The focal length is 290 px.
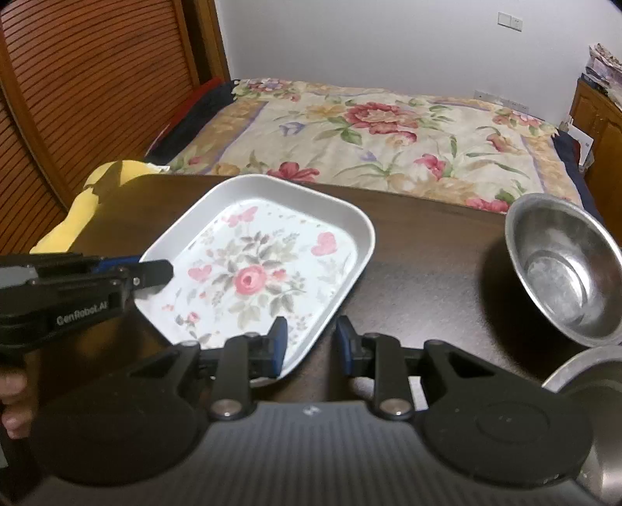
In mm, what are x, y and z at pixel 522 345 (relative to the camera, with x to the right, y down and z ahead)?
(140, 59, 149)

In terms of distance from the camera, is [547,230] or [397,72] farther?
[397,72]

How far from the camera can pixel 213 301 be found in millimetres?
176

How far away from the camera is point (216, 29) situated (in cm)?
148.8

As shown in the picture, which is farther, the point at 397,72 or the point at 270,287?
the point at 397,72

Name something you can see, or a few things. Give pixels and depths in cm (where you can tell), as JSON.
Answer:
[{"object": "steel bowl", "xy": [563, 269]}, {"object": "dark wooden table", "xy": [428, 273], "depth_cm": 19.3}, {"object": "square white tray-plate", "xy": [257, 269], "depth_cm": 18.7}]

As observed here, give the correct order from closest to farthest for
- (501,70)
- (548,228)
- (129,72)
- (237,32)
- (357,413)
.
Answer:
(357,413) → (548,228) → (129,72) → (501,70) → (237,32)

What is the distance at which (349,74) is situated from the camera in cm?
166.3

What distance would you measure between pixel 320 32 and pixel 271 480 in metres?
2.071

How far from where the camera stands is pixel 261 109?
0.963 meters

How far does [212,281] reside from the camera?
18.6 cm

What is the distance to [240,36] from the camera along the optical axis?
1.581 metres

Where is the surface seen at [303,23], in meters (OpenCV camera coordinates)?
(-0.062, -1.529, 1.430)

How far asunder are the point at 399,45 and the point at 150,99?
149.4 centimetres

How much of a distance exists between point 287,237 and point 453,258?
0.123 m

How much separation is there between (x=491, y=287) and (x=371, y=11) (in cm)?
188.5

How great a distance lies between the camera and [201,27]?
0.806m

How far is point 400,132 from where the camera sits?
32.46 inches
